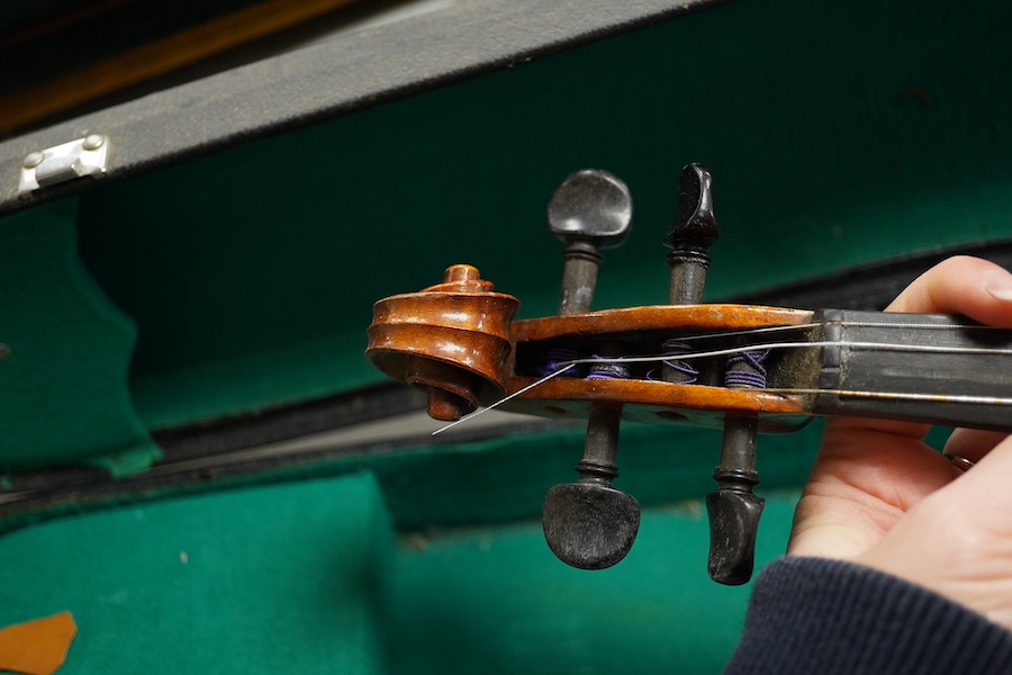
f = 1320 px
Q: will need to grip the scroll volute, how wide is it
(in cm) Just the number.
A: 4.2
